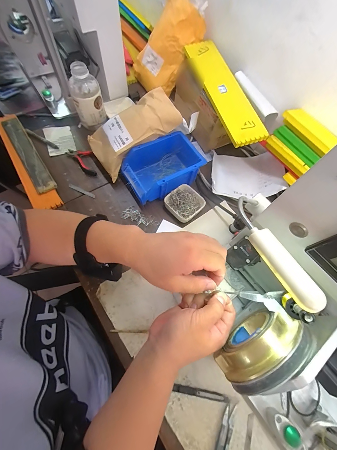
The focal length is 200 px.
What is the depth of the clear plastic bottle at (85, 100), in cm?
53.4
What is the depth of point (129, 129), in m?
0.461
